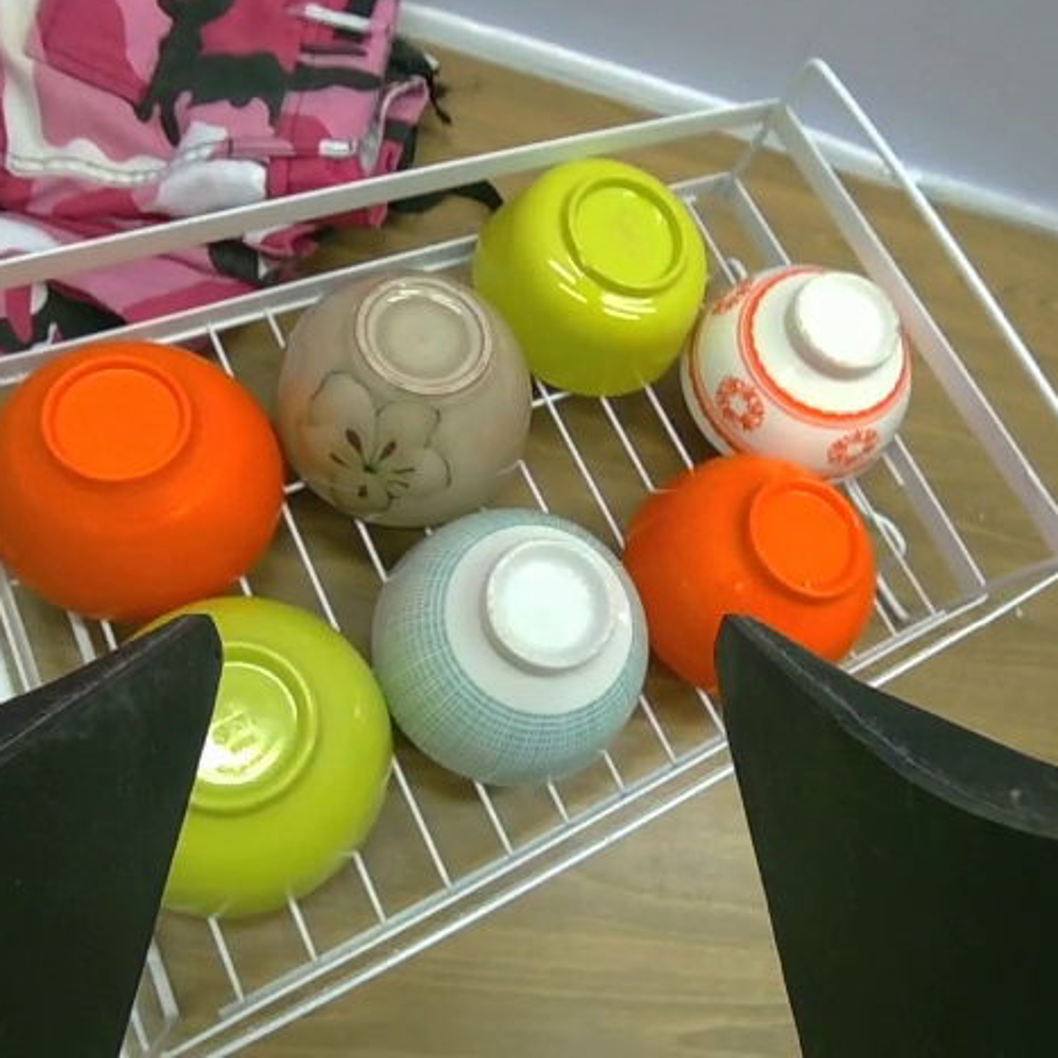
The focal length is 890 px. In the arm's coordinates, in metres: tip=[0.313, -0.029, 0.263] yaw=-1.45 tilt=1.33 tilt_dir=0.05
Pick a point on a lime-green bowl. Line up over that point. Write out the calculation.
Lime-green bowl: pixel (286, 798)
Going straight down, the gripper lands at: (352, 788)
Gap right in the image ≈ -0.021 m
Gap up in the image ≈ -0.006 m
Image right, in the arm's axes = (cos(yaw), sin(yaw)) = (cos(-1.45), sin(-1.45)) = (0.121, -0.993)
Image up, in the arm's axes = (-sin(yaw), cos(yaw)) = (0.993, 0.121)
Move = gap right * image right + gap up * image up = -0.021 * (0.121, -0.993) + (-0.006) * (0.993, 0.121) = (-0.008, 0.020) m
Target = tip + move = (0.313, -0.029) + (-0.008, 0.020) = (0.305, -0.009) m
Distance to move = sqrt((-0.008)^2 + 0.020^2) = 0.022 m
Lined up before the move (within 0.02 m)? 0.022 >= 0.02, so no
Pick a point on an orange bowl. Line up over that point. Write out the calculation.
Orange bowl: pixel (130, 470)
Going straight down, the gripper lands at: (352, 788)
Gap right in the image ≈ -0.083 m
Gap up in the image ≈ 0.097 m
Image right, in the arm's axes = (cos(yaw), sin(yaw)) = (cos(-1.45), sin(-1.45)) = (0.121, -0.993)
Image up, in the arm's axes = (-sin(yaw), cos(yaw)) = (0.993, 0.121)
Move = gap right * image right + gap up * image up = -0.083 * (0.121, -0.993) + 0.097 * (0.993, 0.121) = (0.086, 0.094) m
Target = tip + move = (0.313, -0.029) + (0.086, 0.094) = (0.399, 0.065) m
Distance to move = sqrt(0.086^2 + 0.094^2) = 0.127 m
Lined up before the move (within 0.02 m)? 0.127 >= 0.02, so no
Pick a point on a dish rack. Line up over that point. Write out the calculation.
Dish rack: pixel (454, 852)
Going straight down, the gripper lands at: (352, 788)
Gap right in the image ≈ 0.053 m
Gap up in the image ≈ -0.011 m
Image right, in the arm's axes = (cos(yaw), sin(yaw)) = (cos(-1.45), sin(-1.45)) = (0.121, -0.993)
Image up, in the arm's axes = (-sin(yaw), cos(yaw)) = (0.993, 0.121)
Move = gap right * image right + gap up * image up = 0.053 * (0.121, -0.993) + (-0.011) * (0.993, 0.121) = (-0.005, -0.054) m
Target = tip + move = (0.313, -0.029) + (-0.005, -0.054) = (0.308, -0.083) m
Distance to move = sqrt((-0.005)^2 + (-0.054)^2) = 0.054 m
Lined up before the move (within 0.02 m)? 0.054 >= 0.02, so no
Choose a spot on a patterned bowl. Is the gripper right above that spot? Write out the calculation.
Patterned bowl: pixel (508, 640)
Going straight down, the gripper lands at: (352, 788)
Gap right in the image ≈ 0.047 m
Gap up in the image ≈ 0.048 m
Image right, in the arm's axes = (cos(yaw), sin(yaw)) = (cos(-1.45), sin(-1.45)) = (0.121, -0.993)
Image up, in the arm's axes = (-sin(yaw), cos(yaw)) = (0.993, 0.121)
Move = gap right * image right + gap up * image up = 0.047 * (0.121, -0.993) + 0.048 * (0.993, 0.121) = (0.053, -0.041) m
Target = tip + move = (0.313, -0.029) + (0.053, -0.041) = (0.366, -0.070) m
Distance to move = sqrt(0.053^2 + (-0.041)^2) = 0.067 m
Lined up (within 0.02 m)? 0.067 >= 0.02, so no
